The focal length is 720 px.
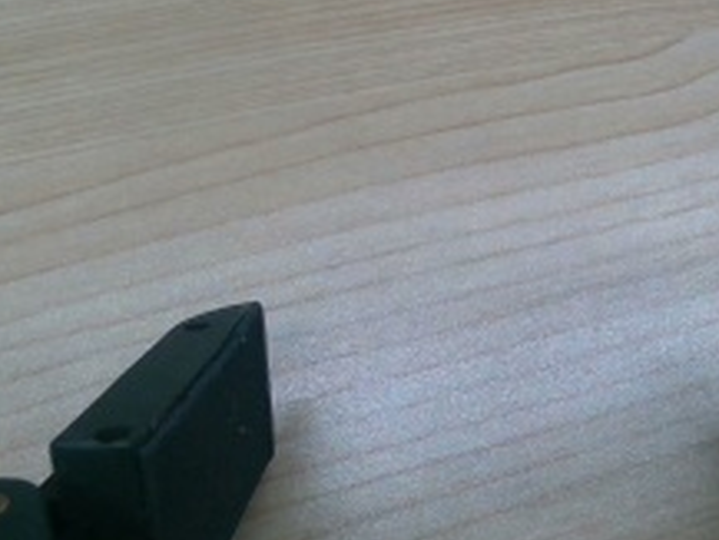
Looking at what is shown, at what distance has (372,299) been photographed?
12.0 centimetres

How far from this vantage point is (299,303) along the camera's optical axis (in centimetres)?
12.2

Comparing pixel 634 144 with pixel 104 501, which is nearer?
pixel 104 501

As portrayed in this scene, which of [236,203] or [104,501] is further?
[236,203]

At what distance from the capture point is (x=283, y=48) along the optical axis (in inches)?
6.02

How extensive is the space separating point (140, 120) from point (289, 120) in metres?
0.029

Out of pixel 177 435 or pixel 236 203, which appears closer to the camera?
pixel 177 435

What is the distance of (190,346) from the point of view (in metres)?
0.083

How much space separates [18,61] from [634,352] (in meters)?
0.133

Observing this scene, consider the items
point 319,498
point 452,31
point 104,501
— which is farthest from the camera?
point 452,31

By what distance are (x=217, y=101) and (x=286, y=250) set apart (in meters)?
0.038

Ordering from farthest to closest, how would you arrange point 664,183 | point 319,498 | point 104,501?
point 664,183 > point 319,498 > point 104,501

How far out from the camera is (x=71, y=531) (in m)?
0.066

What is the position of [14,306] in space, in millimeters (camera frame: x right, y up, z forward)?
(-56, -6, 126)

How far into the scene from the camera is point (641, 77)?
0.461 feet

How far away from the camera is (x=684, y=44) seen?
0.472ft

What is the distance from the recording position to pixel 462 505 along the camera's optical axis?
102mm

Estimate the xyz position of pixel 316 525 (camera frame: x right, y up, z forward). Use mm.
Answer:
(-6, -37, 103)

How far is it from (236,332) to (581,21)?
0.107 metres

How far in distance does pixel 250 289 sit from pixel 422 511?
47 mm

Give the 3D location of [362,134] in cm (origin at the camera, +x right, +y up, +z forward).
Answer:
(0.1, 2.6, 13.9)

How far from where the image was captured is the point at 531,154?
0.436 feet

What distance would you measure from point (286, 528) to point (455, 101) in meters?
0.085
